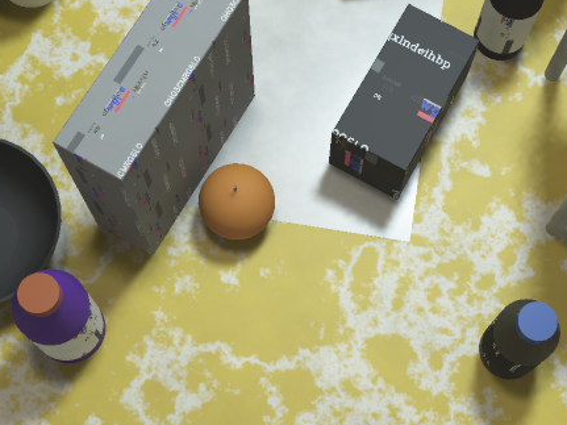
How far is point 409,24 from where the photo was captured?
958mm

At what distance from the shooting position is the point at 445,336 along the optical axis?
0.954 meters

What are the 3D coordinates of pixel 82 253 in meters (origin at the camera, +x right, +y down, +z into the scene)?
(-0.171, 0.035, 0.977)

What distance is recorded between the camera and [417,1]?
3.440 feet

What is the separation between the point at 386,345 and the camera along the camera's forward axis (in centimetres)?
95.2

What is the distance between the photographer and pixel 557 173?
39.29 inches

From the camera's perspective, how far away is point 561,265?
97.2 centimetres

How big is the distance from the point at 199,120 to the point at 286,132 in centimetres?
13.7

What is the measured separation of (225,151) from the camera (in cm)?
100.4

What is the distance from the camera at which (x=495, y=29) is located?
981 mm

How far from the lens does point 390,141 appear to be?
0.926m

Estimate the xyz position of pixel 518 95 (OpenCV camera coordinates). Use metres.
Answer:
(0.215, -0.107, 1.021)

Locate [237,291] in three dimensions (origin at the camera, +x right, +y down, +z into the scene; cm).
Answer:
(-3.9, 6.7, 96.6)
